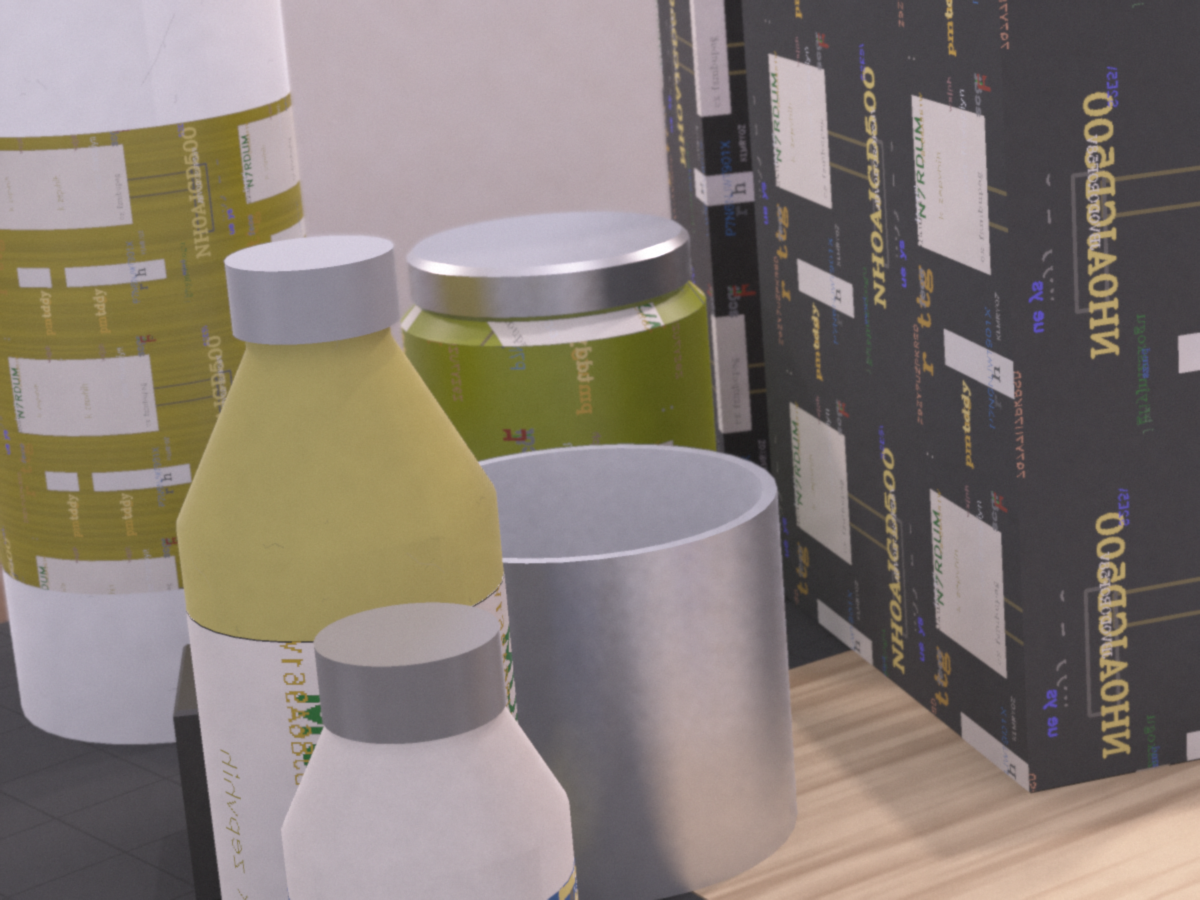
Between the bottle @ (315, 523) and the mug @ (651, 658), the one lying at greater depth is the mug.
Judging by eye, point (1123, 343) is 59.1cm from the camera.
Looking through the camera, point (673, 430) is about 73.7cm away.
As for point (771, 849) and point (793, 36), the farther away is point (793, 36).
Of the two, point (276, 659) and point (810, 59), the one nearest the camera is point (276, 659).
Measured point to point, the mug @ (651, 658) and the bottle @ (315, 523) are 11.4cm apart.
